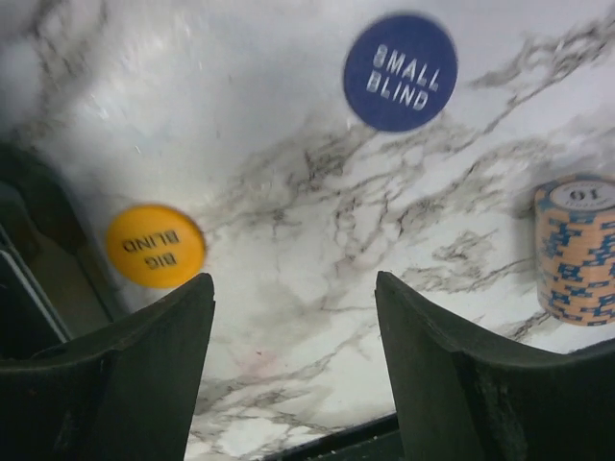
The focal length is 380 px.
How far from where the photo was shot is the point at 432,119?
171mm

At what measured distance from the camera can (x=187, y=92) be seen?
0.158m

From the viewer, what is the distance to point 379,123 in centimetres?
16.9

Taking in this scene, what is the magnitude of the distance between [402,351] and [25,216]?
14.3 cm

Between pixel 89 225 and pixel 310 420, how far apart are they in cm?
20.4

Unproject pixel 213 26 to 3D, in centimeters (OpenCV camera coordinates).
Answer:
(-3.8, -8.1, 14.6)

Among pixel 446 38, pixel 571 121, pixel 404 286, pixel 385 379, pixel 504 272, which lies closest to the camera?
pixel 404 286

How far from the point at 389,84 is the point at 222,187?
3.50 inches

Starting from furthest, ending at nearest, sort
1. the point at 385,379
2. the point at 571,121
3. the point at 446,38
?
1. the point at 385,379
2. the point at 571,121
3. the point at 446,38

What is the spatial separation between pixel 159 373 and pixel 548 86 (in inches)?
7.50

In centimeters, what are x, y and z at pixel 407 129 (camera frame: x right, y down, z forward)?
(4.4, -4.7, 17.0)

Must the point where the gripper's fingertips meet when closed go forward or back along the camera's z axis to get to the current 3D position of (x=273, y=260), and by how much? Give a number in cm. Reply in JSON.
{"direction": "forward", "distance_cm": 5.5}

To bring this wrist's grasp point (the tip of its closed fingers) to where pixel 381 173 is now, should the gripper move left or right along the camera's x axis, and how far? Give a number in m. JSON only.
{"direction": "right", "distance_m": 0.040}

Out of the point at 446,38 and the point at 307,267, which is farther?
the point at 307,267

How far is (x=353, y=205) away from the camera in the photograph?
0.625 feet

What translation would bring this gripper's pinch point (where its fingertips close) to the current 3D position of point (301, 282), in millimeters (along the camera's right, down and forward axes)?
(1, 9, 64)

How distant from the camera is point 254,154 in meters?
0.173

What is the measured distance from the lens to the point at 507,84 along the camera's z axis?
0.542 ft

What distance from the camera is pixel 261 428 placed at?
0.922ft

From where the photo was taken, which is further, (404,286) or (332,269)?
(332,269)

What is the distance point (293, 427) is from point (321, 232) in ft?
0.563

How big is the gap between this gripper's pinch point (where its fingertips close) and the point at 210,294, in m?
0.033

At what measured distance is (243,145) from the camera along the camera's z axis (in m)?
0.171

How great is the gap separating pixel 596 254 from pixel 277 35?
168mm

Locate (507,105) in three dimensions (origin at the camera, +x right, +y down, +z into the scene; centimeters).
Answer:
(9.0, -5.8, 17.0)

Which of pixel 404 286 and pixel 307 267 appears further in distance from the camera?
pixel 307 267

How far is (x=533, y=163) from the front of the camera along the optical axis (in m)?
0.185
